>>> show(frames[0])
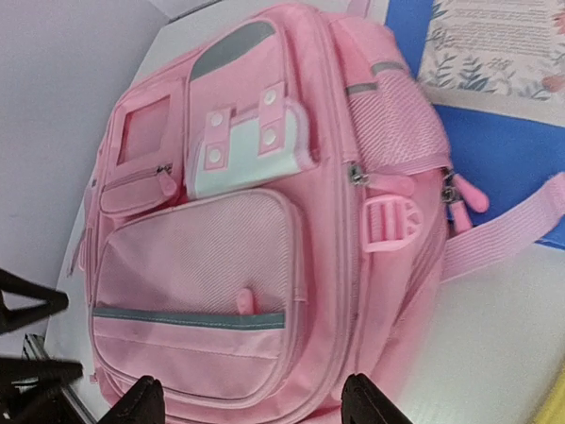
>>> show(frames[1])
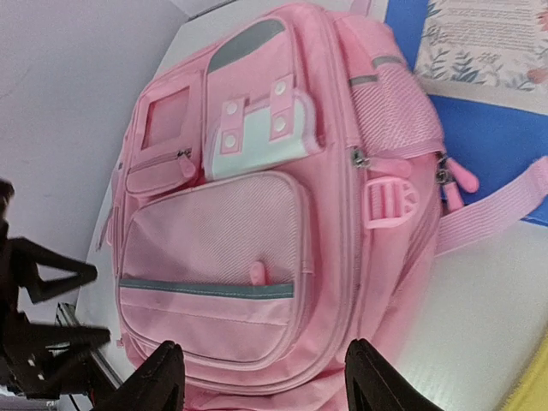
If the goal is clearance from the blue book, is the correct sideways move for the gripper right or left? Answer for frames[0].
Left

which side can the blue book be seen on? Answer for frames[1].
Right

